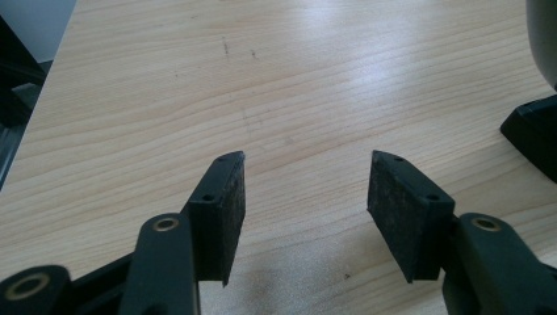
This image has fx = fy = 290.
Guess how far pixel (531, 185) is from the lens. Use a full sentence.
The estimated depth of pixel (531, 185) from the camera is 140 millimetres.
For this image, determine the depth of pixel (363, 156). Use a full sentence.
Pixel (363, 156) lies at roughly 160 millimetres from the camera.
Let me know the depth of pixel (530, 106). Use a full sentence.
Relative to the camera, pixel (530, 106) sits at a depth of 152 millimetres.
what is distance of pixel (251, 284) to the camera
Use a full sentence.
The distance between the lens and pixel (251, 284) is 122 millimetres.
